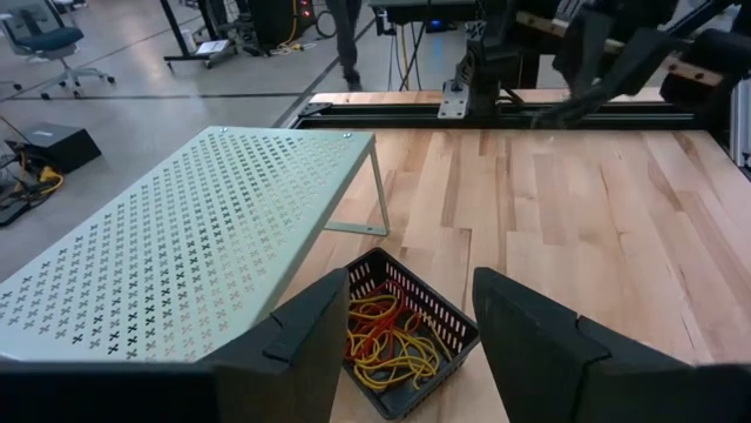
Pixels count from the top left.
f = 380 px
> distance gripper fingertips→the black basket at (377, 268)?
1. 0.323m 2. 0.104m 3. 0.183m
1
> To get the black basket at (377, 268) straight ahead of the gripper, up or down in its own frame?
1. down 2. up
1
